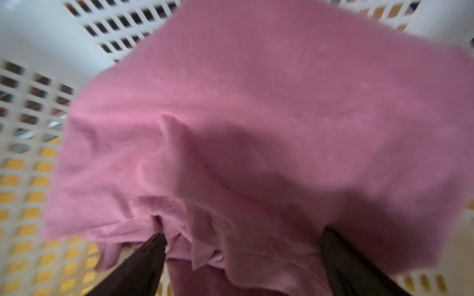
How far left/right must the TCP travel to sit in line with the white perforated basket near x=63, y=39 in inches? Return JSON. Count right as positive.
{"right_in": -5.4}
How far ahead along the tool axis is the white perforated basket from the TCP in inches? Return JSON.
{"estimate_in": 3.4}
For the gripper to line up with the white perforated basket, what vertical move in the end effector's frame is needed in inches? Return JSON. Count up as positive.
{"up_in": 3.9}
